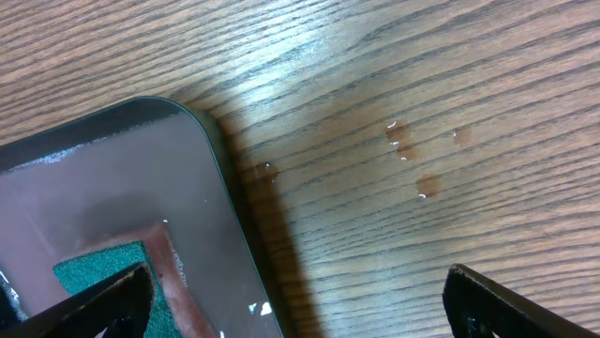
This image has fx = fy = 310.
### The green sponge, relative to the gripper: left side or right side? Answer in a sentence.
The green sponge lies to the gripper's left.

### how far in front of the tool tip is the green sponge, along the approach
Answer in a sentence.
Moving straight along its axis, the tool tip reaches the level of the green sponge after 6.4cm.

